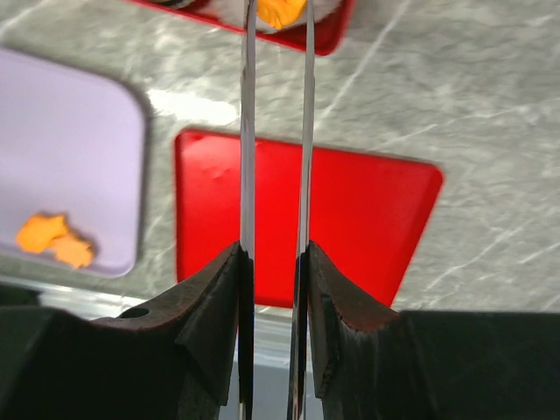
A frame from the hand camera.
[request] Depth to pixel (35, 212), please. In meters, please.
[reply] 0.354 meters
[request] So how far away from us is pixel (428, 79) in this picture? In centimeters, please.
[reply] 27.7 centimeters
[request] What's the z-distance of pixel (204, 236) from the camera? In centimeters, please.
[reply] 36.6 centimeters
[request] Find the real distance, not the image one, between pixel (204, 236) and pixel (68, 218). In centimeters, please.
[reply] 14.2 centimeters
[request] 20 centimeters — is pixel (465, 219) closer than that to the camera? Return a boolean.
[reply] false
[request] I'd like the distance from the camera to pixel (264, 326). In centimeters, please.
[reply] 43.7 centimeters
